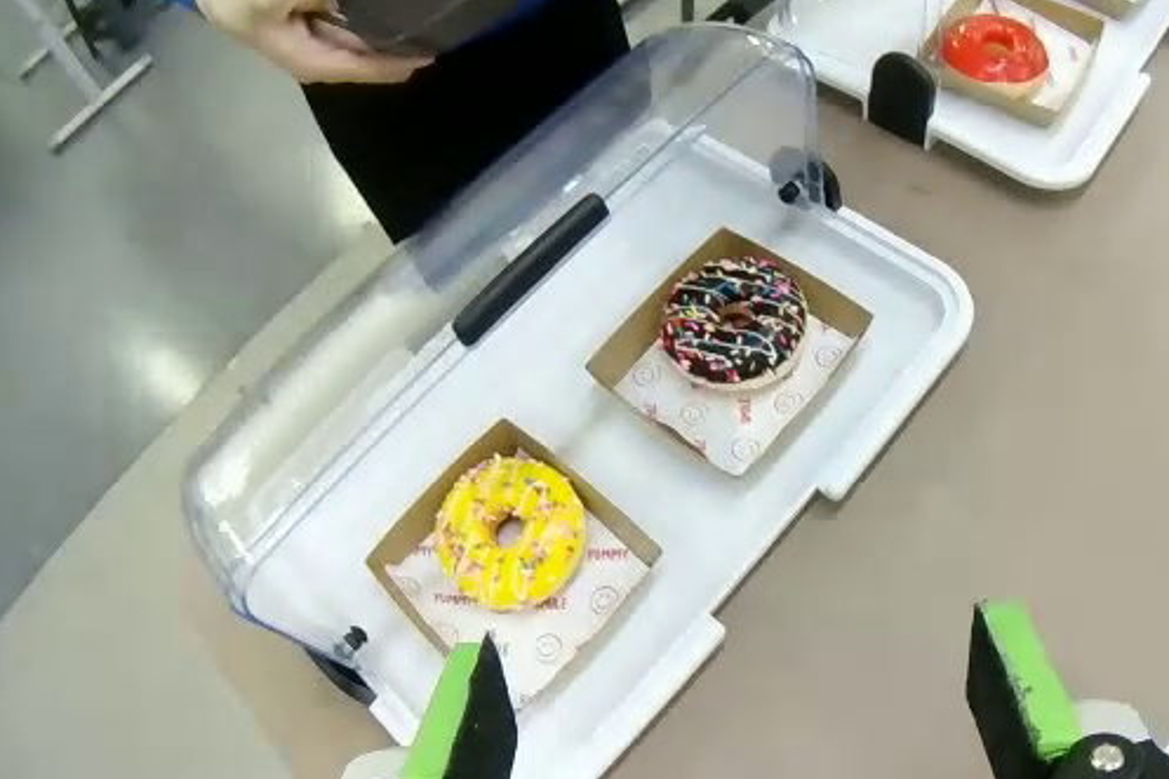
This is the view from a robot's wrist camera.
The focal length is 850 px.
Q1. If a visual-servo error is the yellow donut located at (509, 488)'s pixel position minus the sprinkled donut located at (735, 316)'s, does the x part of that error point right or left?
A1. Left

Q2. To bring the brown cardboard box located at (1085, 27) to the middle of the view, should the viewport pan left or right?
A2. Right

Q3. If I'm facing the camera, should I look to my left or right of the yellow donut located at (509, 488) to find the sprinkled donut located at (735, 316)?
A3. Left

